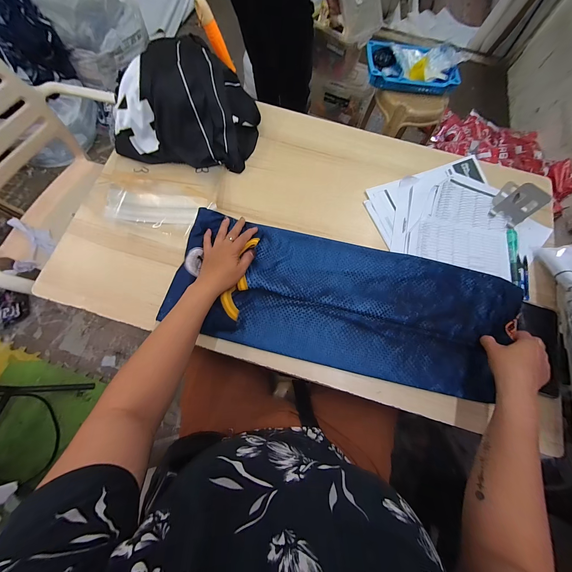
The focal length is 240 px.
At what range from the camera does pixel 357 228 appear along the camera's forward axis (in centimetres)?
51.9

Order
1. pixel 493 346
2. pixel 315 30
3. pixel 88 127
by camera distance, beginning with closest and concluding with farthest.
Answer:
pixel 493 346, pixel 315 30, pixel 88 127

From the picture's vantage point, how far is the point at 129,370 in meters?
0.314

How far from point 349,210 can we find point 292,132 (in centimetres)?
25.0

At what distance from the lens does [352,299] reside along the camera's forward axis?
464 millimetres

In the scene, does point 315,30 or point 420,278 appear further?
point 315,30

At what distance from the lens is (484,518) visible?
314mm

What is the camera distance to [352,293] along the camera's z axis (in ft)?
1.545

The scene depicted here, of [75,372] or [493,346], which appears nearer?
[493,346]

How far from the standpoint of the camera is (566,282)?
17.54 inches

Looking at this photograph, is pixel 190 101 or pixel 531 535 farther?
pixel 190 101

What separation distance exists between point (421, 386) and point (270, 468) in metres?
0.314

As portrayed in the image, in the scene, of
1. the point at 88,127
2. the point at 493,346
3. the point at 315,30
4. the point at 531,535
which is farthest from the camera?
the point at 88,127

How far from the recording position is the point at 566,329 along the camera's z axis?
1.408 feet

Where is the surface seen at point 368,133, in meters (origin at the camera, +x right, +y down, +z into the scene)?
(0.200, -0.370, 0.588)

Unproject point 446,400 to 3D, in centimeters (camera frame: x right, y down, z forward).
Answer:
(28.5, 20.3, 42.9)

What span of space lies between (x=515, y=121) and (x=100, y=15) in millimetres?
2627

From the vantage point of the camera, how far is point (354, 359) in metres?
0.442

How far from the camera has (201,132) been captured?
496 mm

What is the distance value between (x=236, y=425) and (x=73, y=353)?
100.0 cm

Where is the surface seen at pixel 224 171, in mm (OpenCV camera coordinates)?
(-136, -255, 537)

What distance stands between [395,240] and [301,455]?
17.01 inches

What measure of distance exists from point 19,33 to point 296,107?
129.5cm
